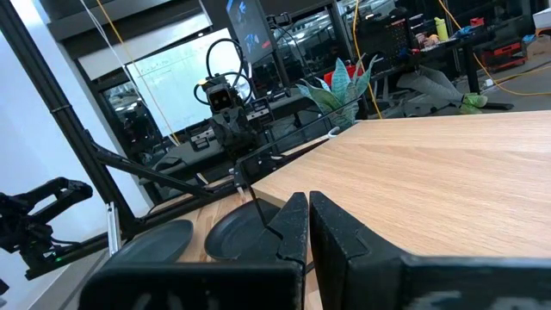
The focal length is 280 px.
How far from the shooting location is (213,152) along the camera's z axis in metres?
1.102

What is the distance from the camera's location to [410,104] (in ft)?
11.301

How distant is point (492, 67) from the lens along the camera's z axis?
3.753 metres

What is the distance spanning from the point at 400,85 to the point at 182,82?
2.589 meters

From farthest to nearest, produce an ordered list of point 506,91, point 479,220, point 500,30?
point 500,30
point 506,91
point 479,220

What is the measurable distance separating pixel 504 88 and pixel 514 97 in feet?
1.375

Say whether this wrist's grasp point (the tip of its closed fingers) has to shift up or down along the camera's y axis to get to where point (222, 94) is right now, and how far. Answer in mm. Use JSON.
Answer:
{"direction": "up", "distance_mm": 148}

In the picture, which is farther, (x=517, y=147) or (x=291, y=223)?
(x=517, y=147)

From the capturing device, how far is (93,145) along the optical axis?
683mm

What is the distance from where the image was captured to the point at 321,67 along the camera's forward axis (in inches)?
141.02

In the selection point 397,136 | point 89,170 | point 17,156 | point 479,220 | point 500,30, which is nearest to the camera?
point 479,220

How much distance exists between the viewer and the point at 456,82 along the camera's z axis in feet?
11.306

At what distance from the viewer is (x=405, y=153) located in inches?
10.15

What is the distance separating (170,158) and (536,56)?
4.911m

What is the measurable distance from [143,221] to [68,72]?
3375mm

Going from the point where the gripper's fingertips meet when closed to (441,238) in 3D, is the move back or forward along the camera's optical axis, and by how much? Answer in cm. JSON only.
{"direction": "forward", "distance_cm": 3.6}

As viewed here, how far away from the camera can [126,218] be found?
2.367 ft

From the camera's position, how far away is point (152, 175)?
0.740m

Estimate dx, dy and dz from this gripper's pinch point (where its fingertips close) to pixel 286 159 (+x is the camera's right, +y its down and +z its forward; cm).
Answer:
(0.5, -0.6, 69.0)

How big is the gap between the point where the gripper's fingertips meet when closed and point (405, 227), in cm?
8.5

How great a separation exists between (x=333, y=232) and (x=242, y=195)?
0.668 m

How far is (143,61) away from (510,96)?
409.8cm

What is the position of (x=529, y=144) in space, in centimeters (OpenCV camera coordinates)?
(17.7, -0.8, 19.8)

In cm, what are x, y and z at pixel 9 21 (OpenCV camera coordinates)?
(-57.0, -28.1, 58.5)

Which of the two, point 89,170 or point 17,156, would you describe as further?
point 17,156

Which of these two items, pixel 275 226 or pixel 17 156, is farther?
pixel 17 156

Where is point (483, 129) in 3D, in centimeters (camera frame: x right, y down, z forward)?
(17.9, -2.3, 24.6)
